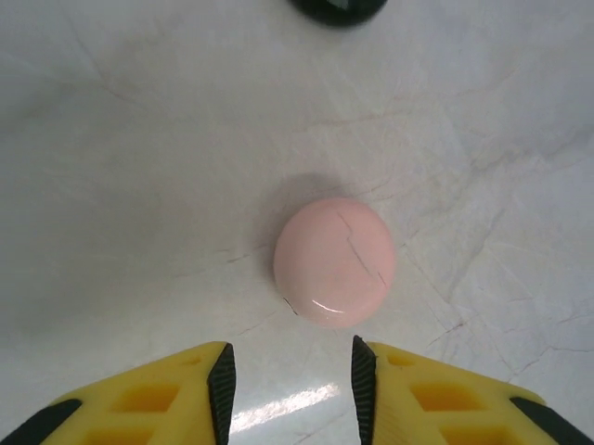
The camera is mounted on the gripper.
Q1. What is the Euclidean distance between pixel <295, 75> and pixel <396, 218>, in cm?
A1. 7.7

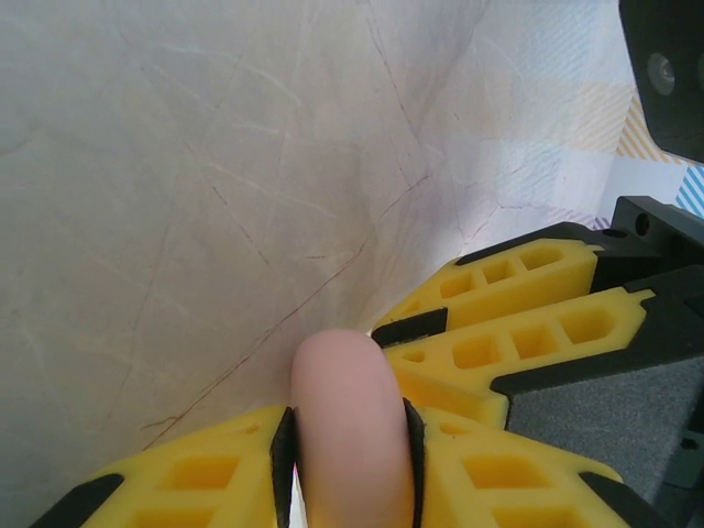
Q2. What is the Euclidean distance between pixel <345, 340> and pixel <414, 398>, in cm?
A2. 2.2

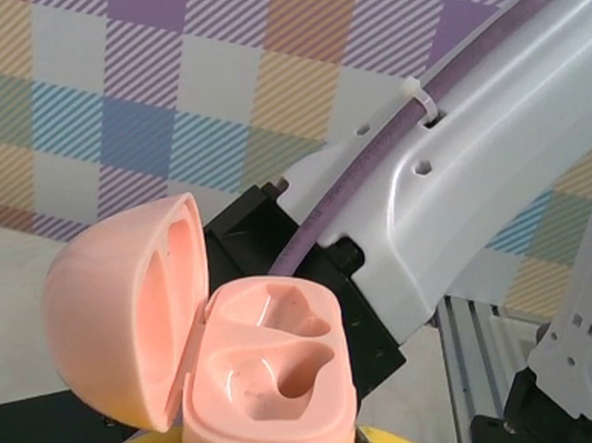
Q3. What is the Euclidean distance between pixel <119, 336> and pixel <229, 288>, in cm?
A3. 2.6

